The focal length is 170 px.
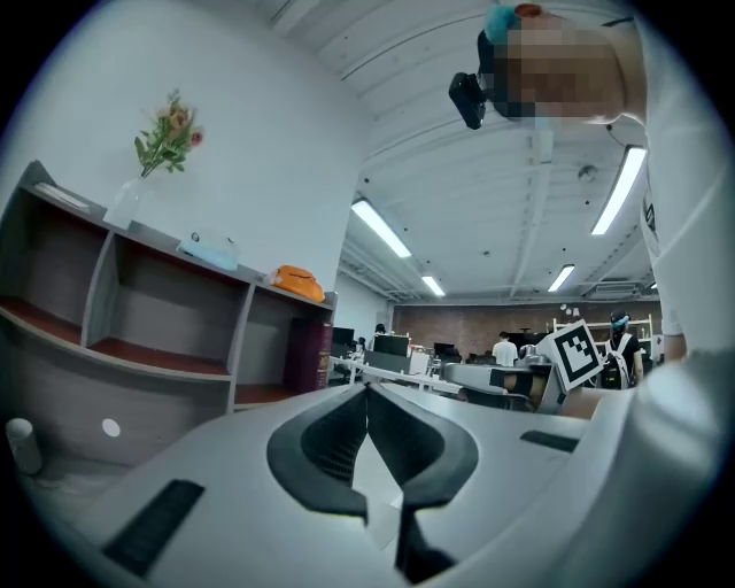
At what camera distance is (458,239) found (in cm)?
259.6

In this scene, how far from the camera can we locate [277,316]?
20.37 inches

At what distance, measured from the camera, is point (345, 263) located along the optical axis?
410.4 cm

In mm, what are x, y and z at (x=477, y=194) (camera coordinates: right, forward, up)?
(1298, 1696, 1195)

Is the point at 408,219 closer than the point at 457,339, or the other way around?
the point at 408,219

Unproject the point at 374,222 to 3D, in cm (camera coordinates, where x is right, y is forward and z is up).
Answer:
(7.8, 190.1, 83.5)

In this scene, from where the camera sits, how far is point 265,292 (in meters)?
0.42

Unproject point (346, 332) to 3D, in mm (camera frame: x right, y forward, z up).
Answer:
(-427, 3314, -738)

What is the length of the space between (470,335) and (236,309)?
507.9 centimetres

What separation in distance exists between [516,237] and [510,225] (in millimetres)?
350

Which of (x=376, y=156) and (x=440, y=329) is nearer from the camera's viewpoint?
(x=376, y=156)

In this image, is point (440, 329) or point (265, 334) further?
point (440, 329)

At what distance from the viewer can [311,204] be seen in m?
0.64

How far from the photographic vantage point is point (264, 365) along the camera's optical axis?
0.47 m

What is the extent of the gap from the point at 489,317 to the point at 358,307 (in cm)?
362.3

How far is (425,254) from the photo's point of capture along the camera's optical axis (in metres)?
3.23

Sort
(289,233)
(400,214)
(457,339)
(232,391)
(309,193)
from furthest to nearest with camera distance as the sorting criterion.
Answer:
(457,339), (400,214), (309,193), (289,233), (232,391)

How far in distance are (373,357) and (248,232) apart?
2.56 meters

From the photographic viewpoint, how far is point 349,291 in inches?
176.80

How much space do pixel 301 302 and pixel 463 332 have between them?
489.0cm

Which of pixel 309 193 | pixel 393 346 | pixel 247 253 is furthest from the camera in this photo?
pixel 393 346

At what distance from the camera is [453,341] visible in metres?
4.42

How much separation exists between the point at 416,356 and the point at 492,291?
126.49 inches
